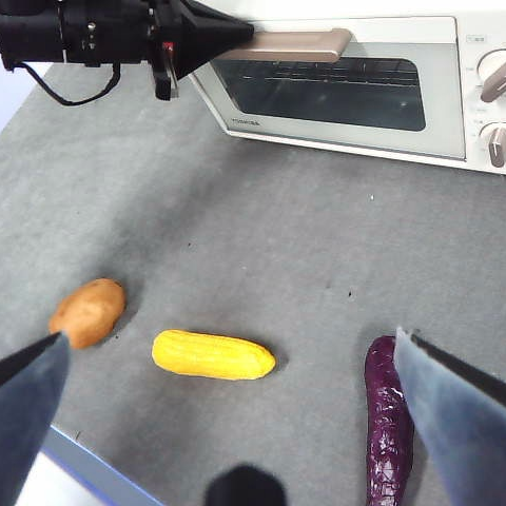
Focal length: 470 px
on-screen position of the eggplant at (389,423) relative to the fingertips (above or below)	Below
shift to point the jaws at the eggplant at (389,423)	Right: 0.118 metres, down: 0.189 metres
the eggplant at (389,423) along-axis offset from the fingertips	0.185 metres
